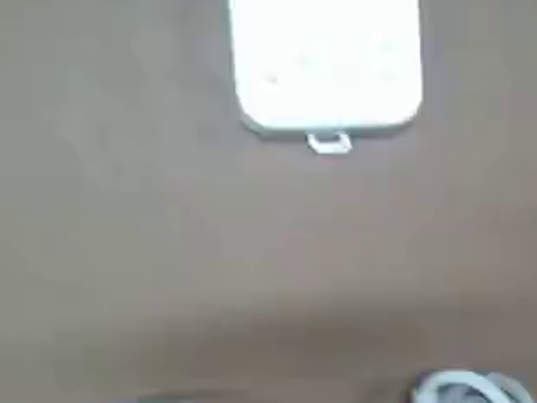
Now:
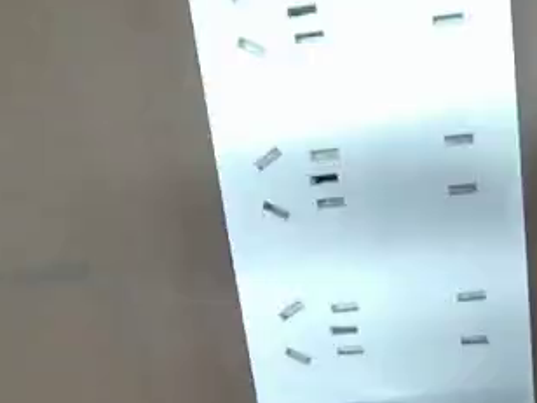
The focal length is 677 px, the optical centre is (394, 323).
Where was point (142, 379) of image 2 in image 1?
[130, 21]
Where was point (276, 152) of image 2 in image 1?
out of view
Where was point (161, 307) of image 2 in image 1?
out of view
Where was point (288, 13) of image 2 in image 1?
out of view
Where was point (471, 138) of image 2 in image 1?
out of view
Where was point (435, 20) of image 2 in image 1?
out of view
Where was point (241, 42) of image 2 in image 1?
out of view
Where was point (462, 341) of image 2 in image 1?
out of view
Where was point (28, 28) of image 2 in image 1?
out of view
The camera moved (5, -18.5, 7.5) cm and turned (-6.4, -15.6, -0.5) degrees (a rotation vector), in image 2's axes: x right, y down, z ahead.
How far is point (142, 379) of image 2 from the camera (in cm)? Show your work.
Match in image 1: (130, 21)
Lens distortion: small
With the camera's turn undone = (130, 21) rotated by (6.4, 15.6, 0.5) degrees = (321, -53)
Shift in y = -53 - 379 = -432 px
Pixels from centre = -53 - 323 = -376 px
Depth = (focal length * move down - pixels from centre * move ahead) / shift = (677 * (-18.5) - (-376) * 7.5) / (-432) = (-12524.5 - (-2820)) / (-432) = -9704.5 / (-432) = 22.5 cm
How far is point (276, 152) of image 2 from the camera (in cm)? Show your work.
Match in image 1: out of view, so can't triangulate
Estimated depth ≈ 17.8 cm
